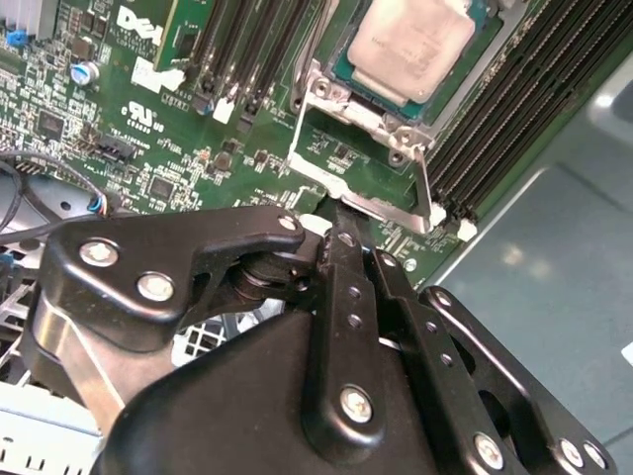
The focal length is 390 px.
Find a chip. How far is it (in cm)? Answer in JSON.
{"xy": [49, 124], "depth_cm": 18.9}
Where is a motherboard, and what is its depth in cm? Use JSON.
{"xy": [406, 109], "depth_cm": 18.0}
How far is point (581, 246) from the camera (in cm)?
15.9
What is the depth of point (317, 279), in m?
0.103
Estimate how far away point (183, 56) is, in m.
0.158
